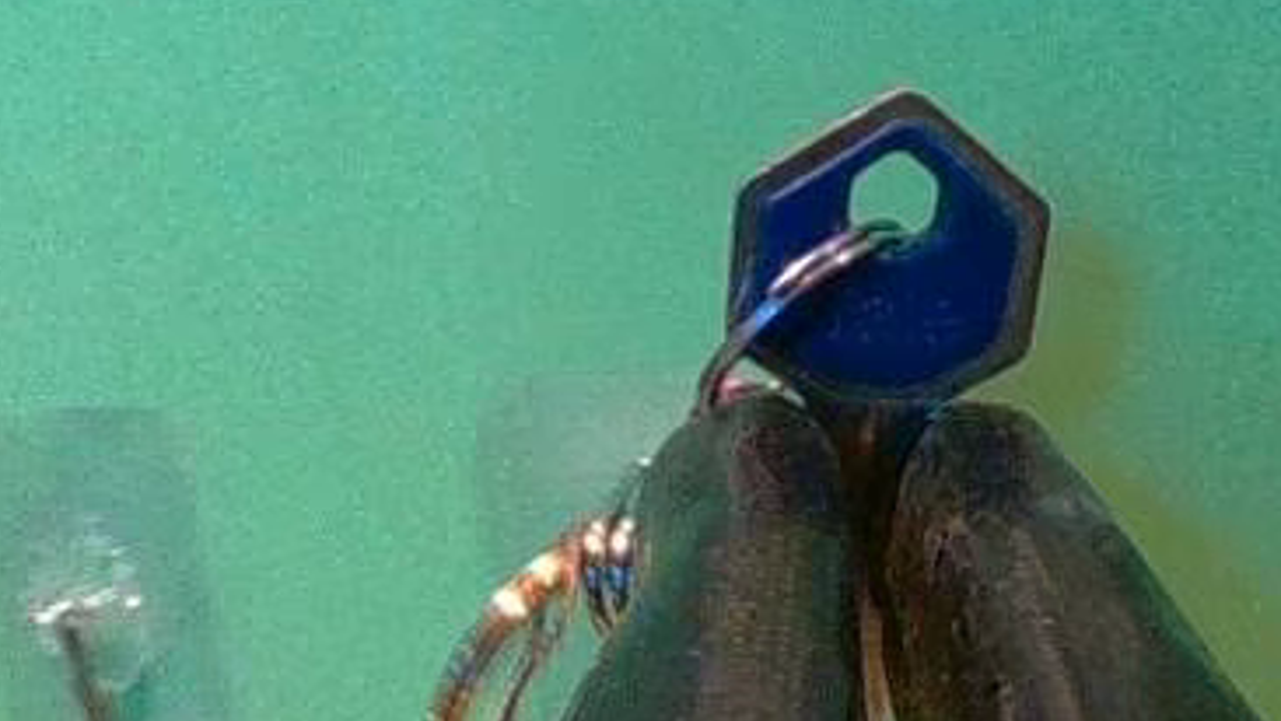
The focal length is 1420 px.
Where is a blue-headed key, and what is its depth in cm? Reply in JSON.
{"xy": [894, 250], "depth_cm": 9.8}
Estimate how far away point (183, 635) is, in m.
0.184
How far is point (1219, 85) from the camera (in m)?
0.103
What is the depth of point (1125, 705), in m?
0.066
